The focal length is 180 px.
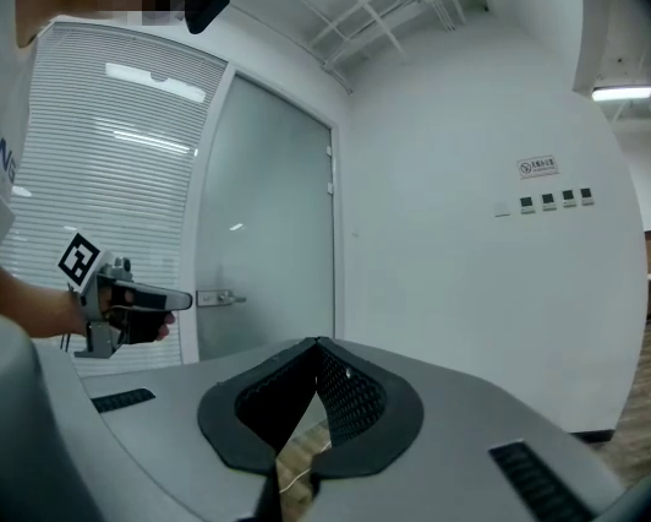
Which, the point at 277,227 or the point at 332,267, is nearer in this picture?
the point at 277,227

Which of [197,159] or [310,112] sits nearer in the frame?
[197,159]

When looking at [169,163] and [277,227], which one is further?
[277,227]

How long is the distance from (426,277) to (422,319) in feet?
0.868

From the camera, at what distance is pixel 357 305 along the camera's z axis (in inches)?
55.68

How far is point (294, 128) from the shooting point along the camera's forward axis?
1.092 meters

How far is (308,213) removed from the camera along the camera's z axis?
1163mm

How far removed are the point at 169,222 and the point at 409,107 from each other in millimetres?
1769

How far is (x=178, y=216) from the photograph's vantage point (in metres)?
0.595

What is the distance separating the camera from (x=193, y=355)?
612 millimetres

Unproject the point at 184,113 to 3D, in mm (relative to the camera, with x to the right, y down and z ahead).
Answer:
(-646, -679, 563)

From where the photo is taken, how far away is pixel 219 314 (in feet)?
2.462

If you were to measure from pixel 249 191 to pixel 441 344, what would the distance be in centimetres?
142.0

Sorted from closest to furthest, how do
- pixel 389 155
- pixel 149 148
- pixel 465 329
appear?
pixel 149 148 → pixel 465 329 → pixel 389 155

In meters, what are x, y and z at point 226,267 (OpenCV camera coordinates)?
(-0.453, 0.036, 0.785)

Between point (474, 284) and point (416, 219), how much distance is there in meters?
0.531

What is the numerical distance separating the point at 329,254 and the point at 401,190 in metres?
0.684

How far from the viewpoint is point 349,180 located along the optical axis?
56.41 inches

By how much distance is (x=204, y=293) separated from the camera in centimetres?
70.0

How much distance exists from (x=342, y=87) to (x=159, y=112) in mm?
1833

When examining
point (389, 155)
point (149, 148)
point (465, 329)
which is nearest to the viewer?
point (149, 148)

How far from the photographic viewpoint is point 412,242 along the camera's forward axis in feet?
3.822

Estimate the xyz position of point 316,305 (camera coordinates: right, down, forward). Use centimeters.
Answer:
(-5.7, 28.9, 118.2)
